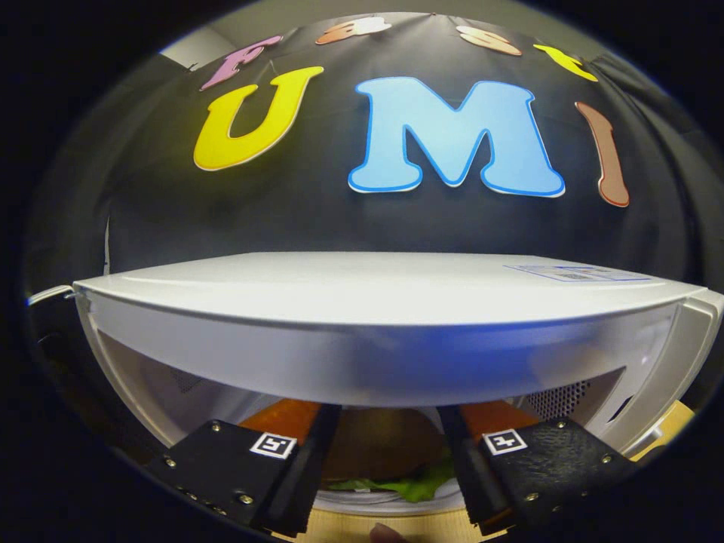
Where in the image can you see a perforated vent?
[563,398]

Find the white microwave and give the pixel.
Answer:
(381,302)

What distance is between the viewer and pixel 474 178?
1.033 feet

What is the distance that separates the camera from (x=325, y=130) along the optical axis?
354 millimetres

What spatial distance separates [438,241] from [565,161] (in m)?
0.304

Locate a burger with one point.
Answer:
[381,452]

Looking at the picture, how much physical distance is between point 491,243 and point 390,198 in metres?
0.166

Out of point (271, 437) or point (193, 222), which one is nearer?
point (271, 437)

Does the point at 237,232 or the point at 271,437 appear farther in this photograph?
the point at 237,232

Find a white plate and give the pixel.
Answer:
(381, 502)

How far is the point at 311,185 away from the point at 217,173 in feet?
0.733

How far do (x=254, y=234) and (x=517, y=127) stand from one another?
0.500 m

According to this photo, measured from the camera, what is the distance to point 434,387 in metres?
0.057

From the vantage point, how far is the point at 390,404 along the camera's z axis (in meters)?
0.060

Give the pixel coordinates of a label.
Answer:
[575, 273]

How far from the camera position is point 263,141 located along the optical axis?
373 millimetres

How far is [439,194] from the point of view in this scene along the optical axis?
32.9 centimetres

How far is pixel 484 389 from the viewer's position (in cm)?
5.5

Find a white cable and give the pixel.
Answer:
[50,292]

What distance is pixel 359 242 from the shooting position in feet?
1.188

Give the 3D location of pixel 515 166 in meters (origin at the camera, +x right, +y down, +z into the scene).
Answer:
(0.231, -0.193, 0.297)

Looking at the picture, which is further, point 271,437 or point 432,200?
point 432,200

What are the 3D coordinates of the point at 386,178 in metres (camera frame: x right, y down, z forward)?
(0.033, -0.159, 0.341)
